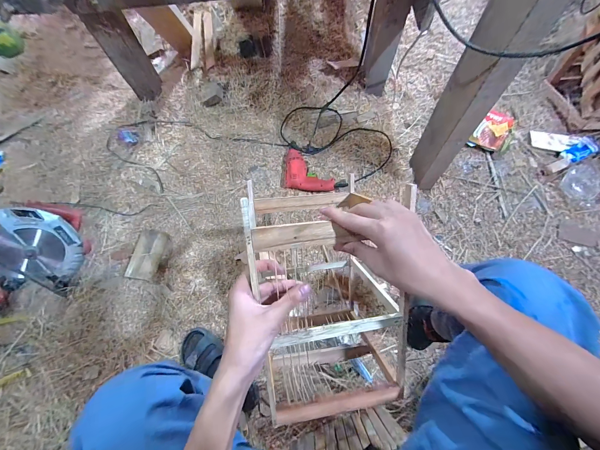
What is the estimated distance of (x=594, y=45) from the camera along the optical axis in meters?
0.865

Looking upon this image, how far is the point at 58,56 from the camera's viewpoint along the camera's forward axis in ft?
4.331

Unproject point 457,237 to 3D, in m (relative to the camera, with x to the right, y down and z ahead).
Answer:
(0.524, 0.041, 0.846)

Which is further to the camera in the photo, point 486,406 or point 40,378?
point 40,378

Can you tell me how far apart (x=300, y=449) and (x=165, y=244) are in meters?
0.687

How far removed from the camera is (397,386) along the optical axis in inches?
15.81

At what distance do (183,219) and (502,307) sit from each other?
0.915 metres

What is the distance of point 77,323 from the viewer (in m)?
0.794

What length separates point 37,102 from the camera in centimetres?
112.7

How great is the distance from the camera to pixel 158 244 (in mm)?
821

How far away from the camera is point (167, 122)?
1.033m

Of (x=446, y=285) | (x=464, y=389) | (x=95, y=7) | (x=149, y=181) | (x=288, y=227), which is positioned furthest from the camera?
(x=149, y=181)

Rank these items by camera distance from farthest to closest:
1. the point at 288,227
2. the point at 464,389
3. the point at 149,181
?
the point at 149,181 → the point at 464,389 → the point at 288,227

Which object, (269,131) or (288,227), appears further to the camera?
(269,131)

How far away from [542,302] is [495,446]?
180mm

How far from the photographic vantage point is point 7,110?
1096mm

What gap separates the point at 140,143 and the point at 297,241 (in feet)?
3.321

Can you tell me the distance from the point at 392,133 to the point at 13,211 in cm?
121.6

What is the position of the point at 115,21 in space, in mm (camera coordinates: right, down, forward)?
(-574, -633, 789)

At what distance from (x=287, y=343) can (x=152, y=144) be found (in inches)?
39.86

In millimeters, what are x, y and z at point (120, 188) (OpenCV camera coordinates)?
(-685, -138, 965)

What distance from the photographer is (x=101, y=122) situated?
108.1cm
